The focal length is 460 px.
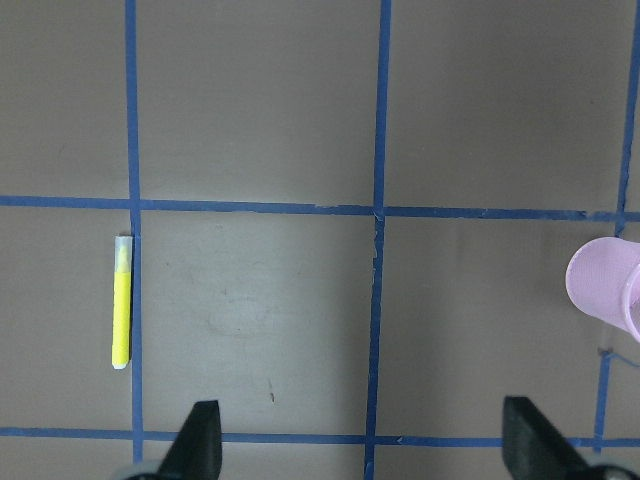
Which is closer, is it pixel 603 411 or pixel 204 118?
pixel 204 118

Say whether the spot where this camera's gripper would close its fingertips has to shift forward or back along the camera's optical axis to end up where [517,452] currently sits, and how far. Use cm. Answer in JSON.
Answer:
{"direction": "back", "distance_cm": 2.6}

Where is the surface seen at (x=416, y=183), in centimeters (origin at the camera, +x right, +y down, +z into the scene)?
(9.2, -5.7, 45.6)

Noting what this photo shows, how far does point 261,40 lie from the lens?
440mm

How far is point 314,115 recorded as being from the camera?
44.8cm

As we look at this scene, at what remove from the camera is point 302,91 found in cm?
44.5

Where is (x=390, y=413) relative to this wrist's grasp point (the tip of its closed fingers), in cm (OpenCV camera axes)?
(5.8, 12.1, 32.2)

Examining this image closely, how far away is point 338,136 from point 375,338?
0.676 feet

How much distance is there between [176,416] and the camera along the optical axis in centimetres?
48.0

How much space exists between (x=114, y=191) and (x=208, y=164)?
0.096m

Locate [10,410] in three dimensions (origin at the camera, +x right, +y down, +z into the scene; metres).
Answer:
(-0.323, 0.174, 0.476)

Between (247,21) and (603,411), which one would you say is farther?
(603,411)

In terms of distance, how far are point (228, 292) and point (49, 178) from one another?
0.206 metres

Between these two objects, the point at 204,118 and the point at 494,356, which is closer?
the point at 204,118

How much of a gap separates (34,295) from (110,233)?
0.331 feet

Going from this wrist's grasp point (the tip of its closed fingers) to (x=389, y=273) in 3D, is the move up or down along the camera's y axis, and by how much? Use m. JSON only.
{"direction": "up", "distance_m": 0.026}

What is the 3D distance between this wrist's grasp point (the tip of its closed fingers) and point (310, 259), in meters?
0.307

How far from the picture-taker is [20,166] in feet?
1.475

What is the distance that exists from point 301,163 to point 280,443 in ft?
0.951

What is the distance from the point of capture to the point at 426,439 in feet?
1.592

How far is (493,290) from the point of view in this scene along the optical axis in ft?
1.539

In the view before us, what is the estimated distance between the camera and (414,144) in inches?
17.80

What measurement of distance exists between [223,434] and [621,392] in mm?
418

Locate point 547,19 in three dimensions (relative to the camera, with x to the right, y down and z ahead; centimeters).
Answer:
(21.4, -21.2, 44.1)

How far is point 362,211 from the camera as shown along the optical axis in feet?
1.504
